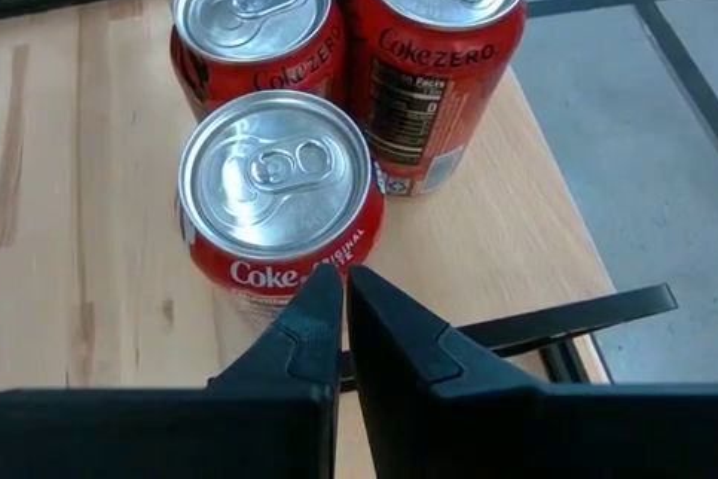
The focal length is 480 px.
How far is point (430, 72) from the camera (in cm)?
16.6
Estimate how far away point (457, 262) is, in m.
0.245
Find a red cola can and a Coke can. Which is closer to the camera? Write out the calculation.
Red cola can: pixel (436, 23), depth ≈ 15.5 cm
Coke can: pixel (281, 203), depth ≈ 13.4 cm
Depths: 13.4 < 15.5
Closer to the camera: Coke can
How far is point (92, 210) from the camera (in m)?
0.431
